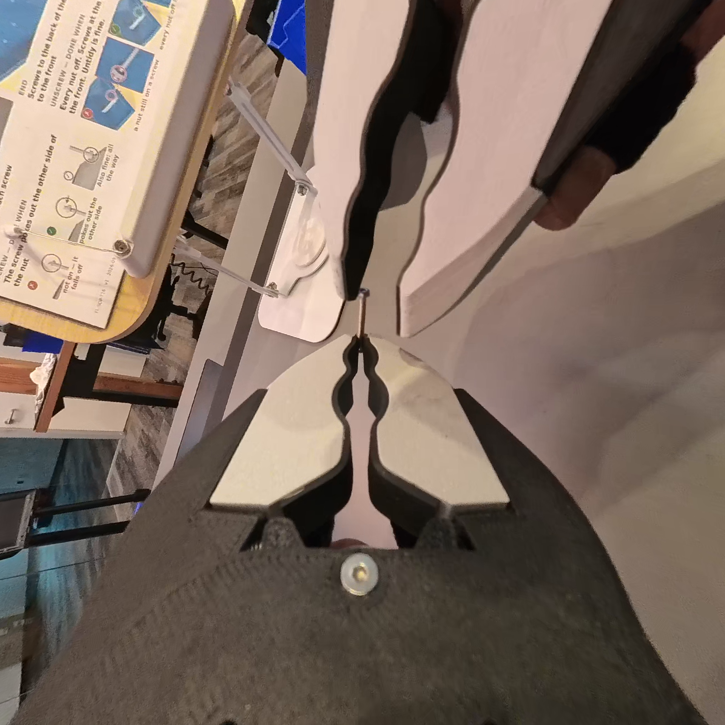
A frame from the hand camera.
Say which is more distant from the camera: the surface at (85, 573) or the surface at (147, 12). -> Looks like the surface at (85, 573).
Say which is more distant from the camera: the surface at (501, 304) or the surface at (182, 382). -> Looks like the surface at (182, 382).
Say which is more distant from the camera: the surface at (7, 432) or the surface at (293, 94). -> Looks like the surface at (7, 432).
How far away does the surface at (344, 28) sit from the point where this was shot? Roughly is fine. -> Looks like 0.08 meters.
